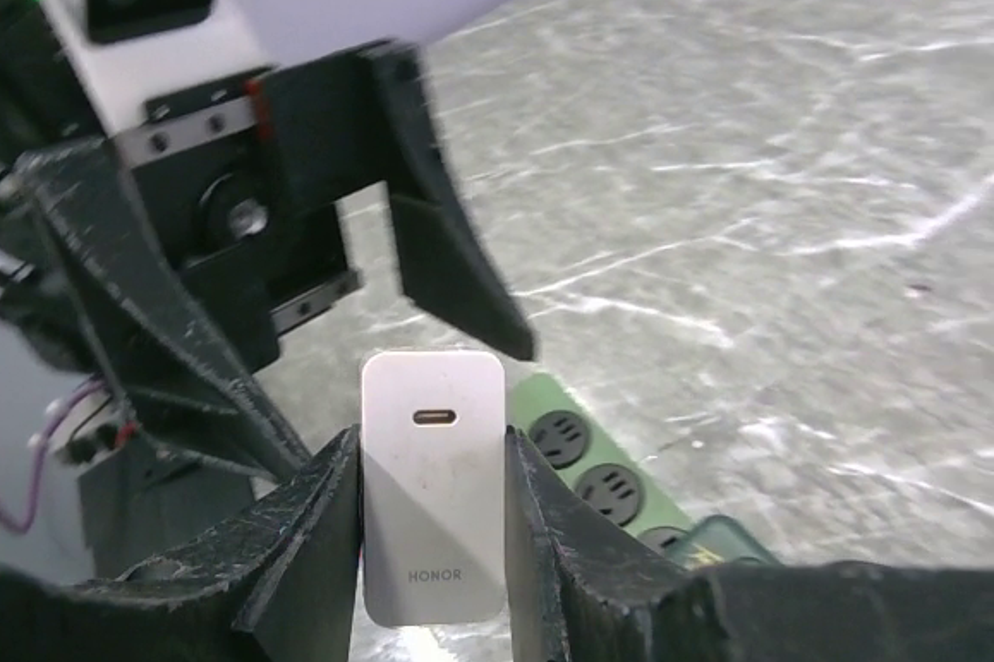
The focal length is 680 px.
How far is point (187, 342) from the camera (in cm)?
18.8
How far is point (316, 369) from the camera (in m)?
0.501
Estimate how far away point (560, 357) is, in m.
0.441
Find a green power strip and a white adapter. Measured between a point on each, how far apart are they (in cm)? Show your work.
Green power strip: at (660, 523), depth ≈ 32.6 cm
White adapter: at (431, 403), depth ≈ 13.2 cm
Offset across the image ≈ 12.5 cm
Depth offset = 32.6 − 13.2 = 19.4 cm
Straight-line distance = √(offset across the image² + depth offset²) = √(12.5² + 19.4²) = 23.1 cm
